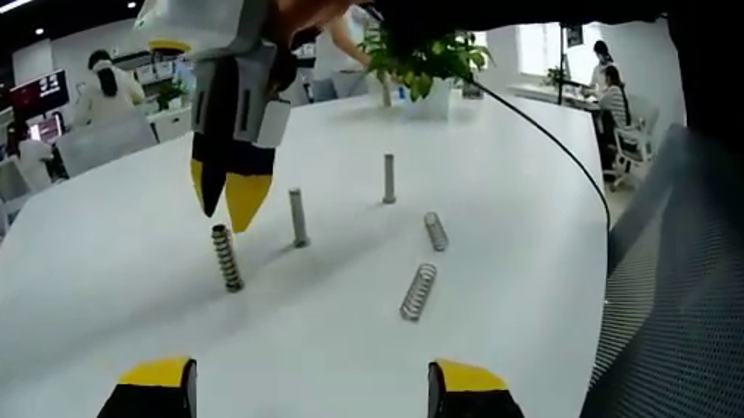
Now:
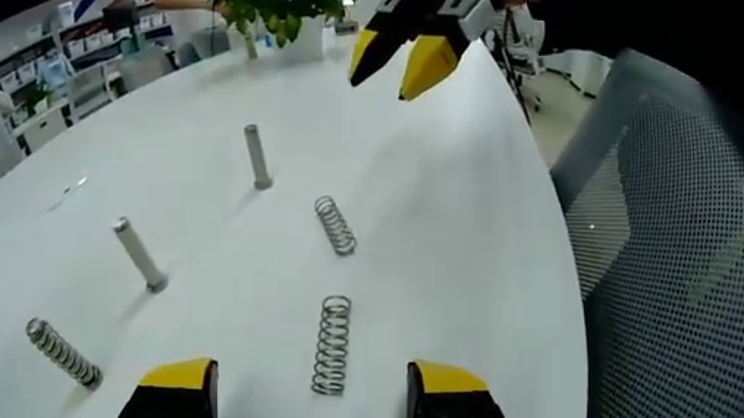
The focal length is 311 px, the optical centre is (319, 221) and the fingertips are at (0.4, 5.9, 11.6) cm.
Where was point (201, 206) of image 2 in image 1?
[339, 204]
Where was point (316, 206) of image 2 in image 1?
[425, 218]
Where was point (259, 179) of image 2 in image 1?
[386, 196]
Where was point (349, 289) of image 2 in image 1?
[438, 267]
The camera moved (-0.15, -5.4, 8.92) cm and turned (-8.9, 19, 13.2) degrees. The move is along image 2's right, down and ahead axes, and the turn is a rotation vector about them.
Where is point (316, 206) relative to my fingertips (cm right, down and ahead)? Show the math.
Same point in image 1: (425, 218)
Lens distortion: small
Corrected for the turn = (425, 218) rotated by (8.9, -19, -13.2) degrees = (311, 159)
Parallax in y = 159 - 206 = -47 px
Pixels from centre = 159 - 221 = -62 px
Depth = (focal length × move down - pixels from centre × move ahead) / parallax = (311 × (-5.4) - (-62) × 8.92) / (-47) = (-1679.4 - (-553.04)) / (-47) = -1126.36 / (-47) = 24.0 cm
Right of the camera = (x - centre x) × depth / focal length = (316 - 319) × 24.0 / 311 = -0.2 cm
Down from the camera = (y - centre y) × depth / focal length = (206 - 221) × 24.0 / 311 = -1.2 cm
From the fingertips = (right, down, depth) - fingertips = (-0.2, -1.2, 24.0) - (0.4, 5.9, 11.6) = (-0.6, -7.1, 12.4) cm
Between the fingers? no
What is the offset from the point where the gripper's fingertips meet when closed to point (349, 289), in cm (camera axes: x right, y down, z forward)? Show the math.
Same point in image 1: (438, 267)
Lens distortion: small
Corrected for the turn = (438, 267) rotated by (8.9, -19, -13.2) degrees = (331, 202)
Parallax in y = 202 - 289 = -87 px
Pixels from centre = 202 - 221 = -19 px
Depth = (focal length × move down - pixels from centre × move ahead) / parallax = (311 × (-5.4) - (-19) × 8.92) / (-87) = (-1679.4 - (-169.48)) / (-87) = -1509.92 / (-87) = 17.4 cm
Right of the camera ≈ 1.8 cm
Down from the camera ≈ 3.9 cm
From the fingertips = (right, down, depth) - fingertips = (1.8, 3.9, 17.4) - (0.4, 5.9, 11.6) = (1.4, -2.0, 5.8) cm
Between the fingers? no
